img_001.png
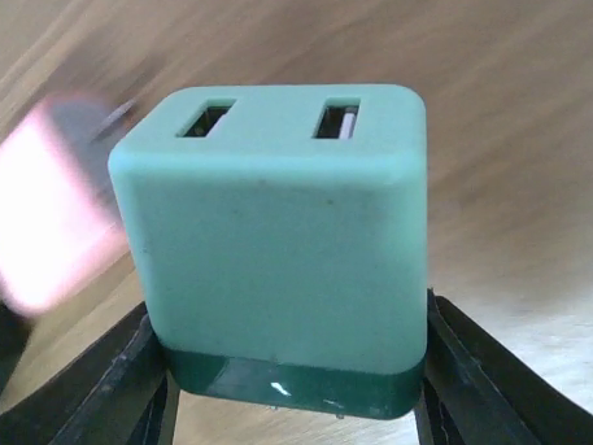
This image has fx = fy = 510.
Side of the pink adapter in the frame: left.
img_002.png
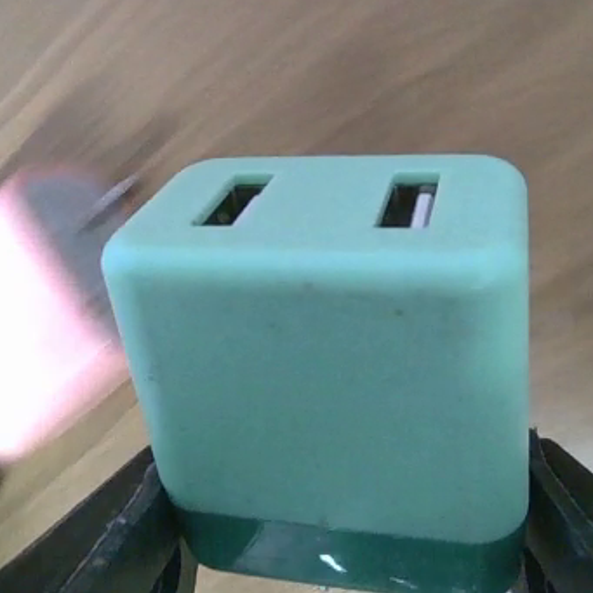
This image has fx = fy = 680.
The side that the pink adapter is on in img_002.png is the left.
